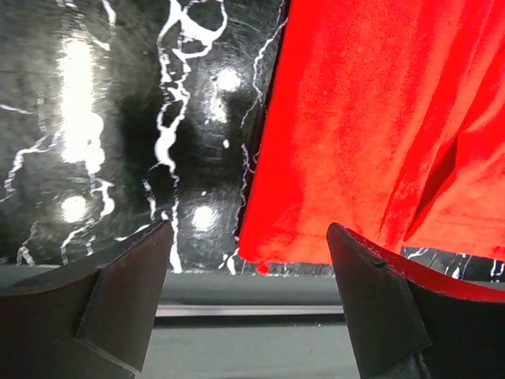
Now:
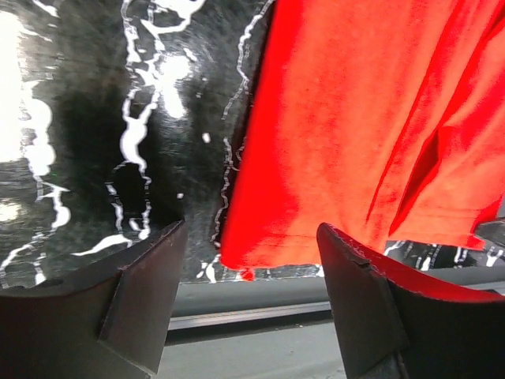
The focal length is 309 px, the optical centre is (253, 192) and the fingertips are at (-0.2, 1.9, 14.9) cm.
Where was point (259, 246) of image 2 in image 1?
[272, 242]
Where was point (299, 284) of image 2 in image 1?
[319, 285]
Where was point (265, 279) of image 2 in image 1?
[282, 275]
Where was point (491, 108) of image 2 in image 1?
out of view
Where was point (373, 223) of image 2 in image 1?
[389, 227]
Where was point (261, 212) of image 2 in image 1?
[275, 211]
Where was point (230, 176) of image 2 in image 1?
[247, 177]
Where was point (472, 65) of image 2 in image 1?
[491, 73]
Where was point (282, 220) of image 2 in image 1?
[294, 219]
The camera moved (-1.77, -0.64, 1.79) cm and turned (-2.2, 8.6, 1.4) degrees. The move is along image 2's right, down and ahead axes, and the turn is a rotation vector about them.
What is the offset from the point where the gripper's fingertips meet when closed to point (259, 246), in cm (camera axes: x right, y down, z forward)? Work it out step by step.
Match in image 1: (272, 242)
Lens distortion: small
Corrected for the turn = (272, 242) rotated by (2.2, -8.6, -1.4) degrees = (227, 230)
Parallax in x = 227 − 259 = -32 px
Pixels from centre = 227 − 253 = -26 px
Depth = (focal length × move right − pixels from centre × move ahead) / parallax = (309 × (-1.77) − (-26) × 1.79) / (-32) = (-546.93 − (-46.54)) / (-32) = -500.39 / (-32) = 15.6 cm
Right of the camera = (x − centre x) × depth / focal length = (259 − 253) × 15.6 / 309 = 0.3 cm
Down from the camera = (y − centre y) × depth / focal length = (246 − 192) × 15.6 / 309 = 2.7 cm
From the fingertips = (right, down, depth) − fingertips = (0.3, 2.7, 15.6) − (-0.2, 1.9, 14.9) = (0.5, 0.8, 0.7) cm
Between the fingers? maybe
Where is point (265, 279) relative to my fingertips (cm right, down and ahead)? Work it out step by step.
Match in image 1: (282, 275)
Lens distortion: small
Corrected for the turn = (282, 275) rotated by (2.2, -8.6, -1.4) degrees = (237, 262)
Parallax in x = 237 − 265 = -28 px
Pixels from centre = 237 − 253 = -16 px
Depth = (focal length × move right − pixels from centre × move ahead) / parallax = (309 × (-1.77) − (-16) × 1.79) / (-28) = (-546.93 − (-28.64)) / (-28) = -518.29 / (-28) = 18.5 cm
Right of the camera = (x − centre x) × depth / focal length = (265 − 253) × 18.5 / 309 = 0.7 cm
Down from the camera = (y − centre y) × depth / focal length = (279 − 192) × 18.5 / 309 = 5.2 cm
From the fingertips = (right, down, depth) − fingertips = (0.7, 5.2, 18.5) − (-0.2, 1.9, 14.9) = (0.9, 3.3, 3.6) cm
Between the fingers? no
